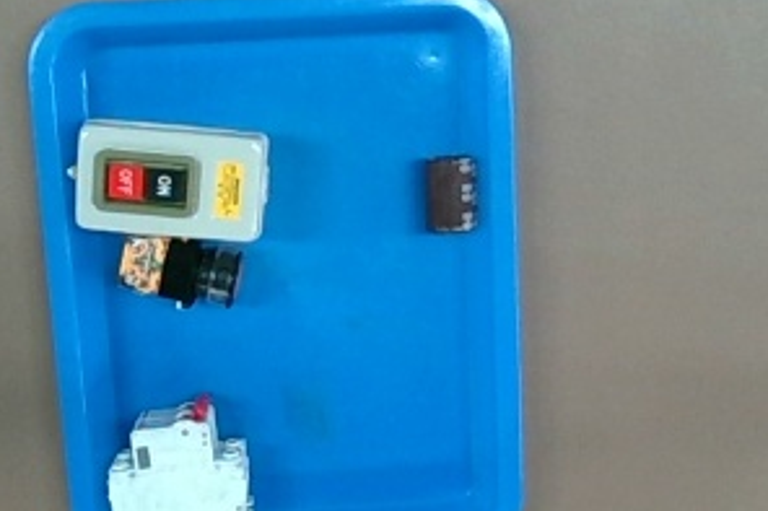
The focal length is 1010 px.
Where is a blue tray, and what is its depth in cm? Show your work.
Pixel: (359, 361)
Endpoints: (51, 293), (515, 269)
Span in the image = √((515 − 51)² + (293 − 269)²) = 465 px
Actual span ≈ 26.1 cm
Distance from the camera = focal length × actual span ÷ span in the image = 1010 × 26.1 ÷ 465 = 56.7 cm
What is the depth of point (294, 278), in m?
0.596
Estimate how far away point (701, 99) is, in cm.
58.7
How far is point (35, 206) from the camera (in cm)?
58.4
